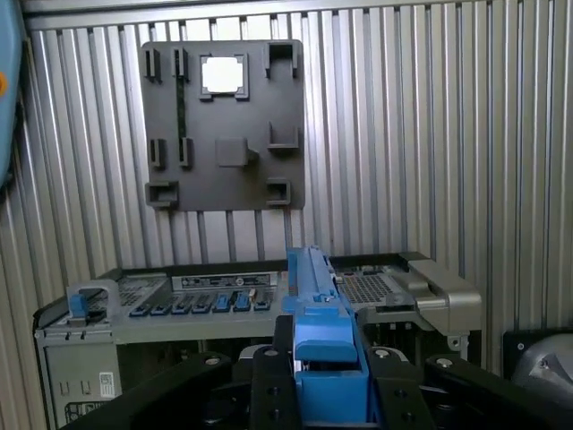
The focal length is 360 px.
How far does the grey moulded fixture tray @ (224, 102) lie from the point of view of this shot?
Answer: The camera is 451 millimeters from the grey moulded fixture tray @ (224, 102).
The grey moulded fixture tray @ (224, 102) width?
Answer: Close to 202 millimeters.
